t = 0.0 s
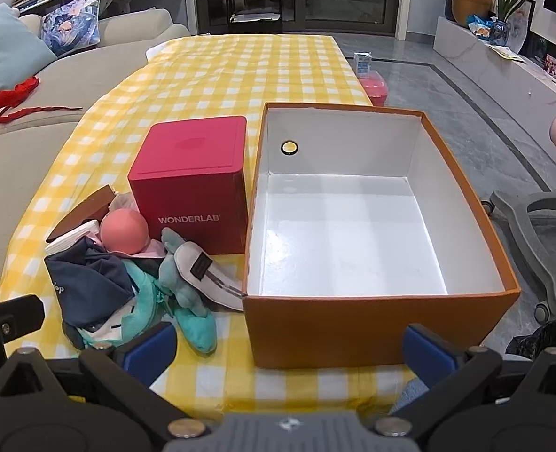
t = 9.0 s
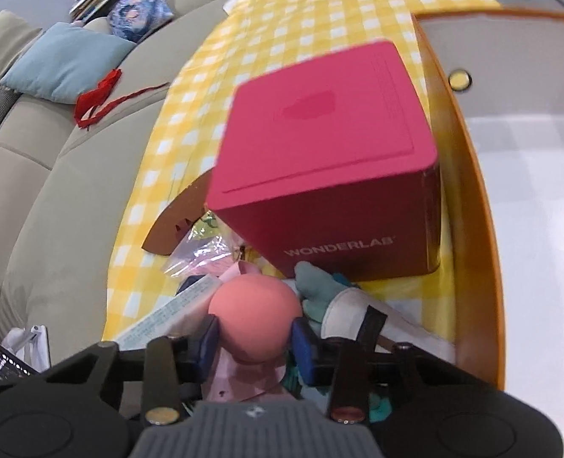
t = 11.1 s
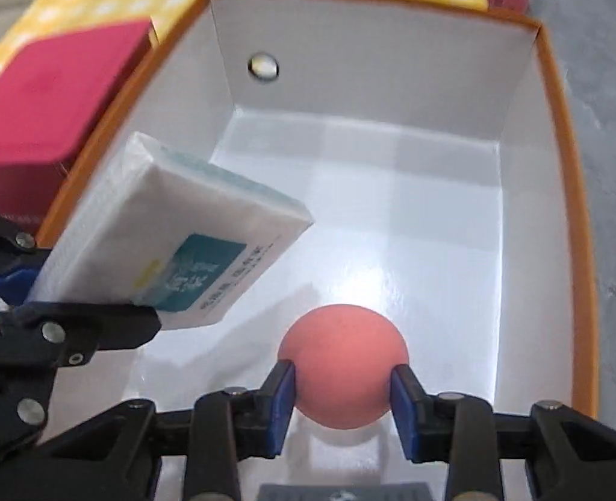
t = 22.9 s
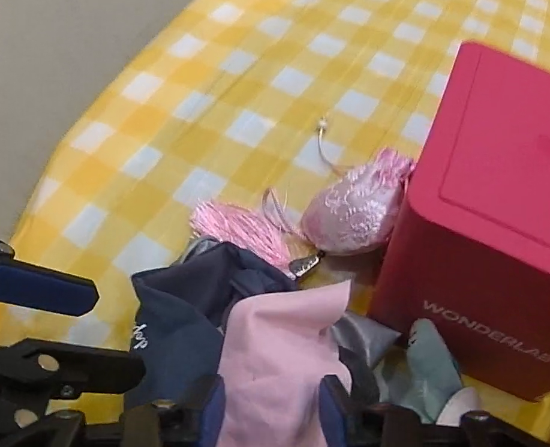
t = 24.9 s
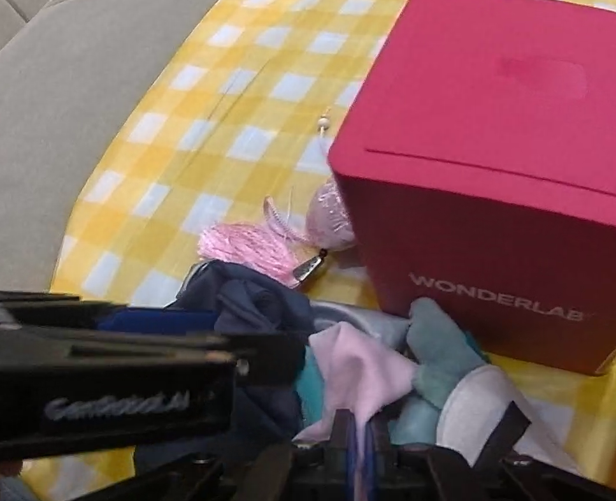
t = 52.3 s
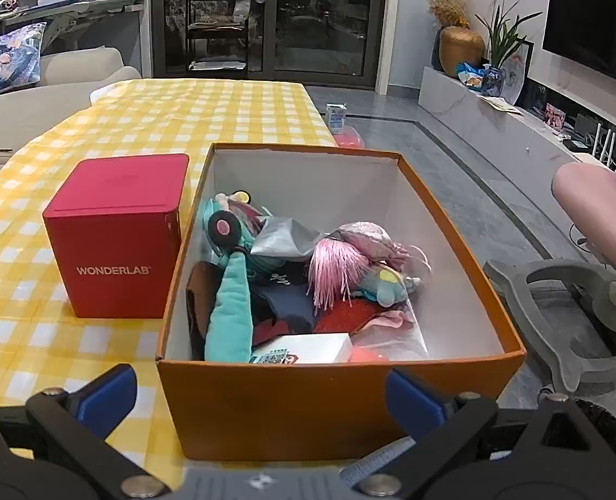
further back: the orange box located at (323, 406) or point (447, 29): point (447, 29)
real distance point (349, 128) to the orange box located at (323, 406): 1.356 m
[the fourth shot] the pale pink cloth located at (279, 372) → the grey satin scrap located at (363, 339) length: 0.064 m
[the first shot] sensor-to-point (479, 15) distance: 1.807 m
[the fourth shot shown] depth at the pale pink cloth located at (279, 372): 0.155 m
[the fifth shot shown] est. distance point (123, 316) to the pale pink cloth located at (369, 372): 0.092 m
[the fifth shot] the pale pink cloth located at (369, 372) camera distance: 0.156 m
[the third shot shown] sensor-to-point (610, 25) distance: 1.038 m
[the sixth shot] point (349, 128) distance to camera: 1.450 m
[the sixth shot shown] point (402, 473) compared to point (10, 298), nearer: point (402, 473)
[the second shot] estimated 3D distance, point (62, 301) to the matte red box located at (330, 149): 0.474 m
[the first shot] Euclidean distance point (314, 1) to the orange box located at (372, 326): 2.988 m
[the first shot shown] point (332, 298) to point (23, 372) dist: 0.182 m
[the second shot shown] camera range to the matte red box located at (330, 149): 0.140 m
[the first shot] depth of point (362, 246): 0.400 m
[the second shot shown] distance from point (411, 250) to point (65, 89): 1.172 m
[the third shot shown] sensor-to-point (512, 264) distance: 0.235 m
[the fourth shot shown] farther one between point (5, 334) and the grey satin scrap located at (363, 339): point (5, 334)
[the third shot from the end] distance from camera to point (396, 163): 0.248 m
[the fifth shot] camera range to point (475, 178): 0.119 m
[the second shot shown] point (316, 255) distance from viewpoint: 0.188 m
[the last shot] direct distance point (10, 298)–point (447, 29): 2.646 m
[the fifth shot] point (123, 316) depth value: 0.169 m
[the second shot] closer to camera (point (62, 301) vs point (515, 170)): point (515, 170)
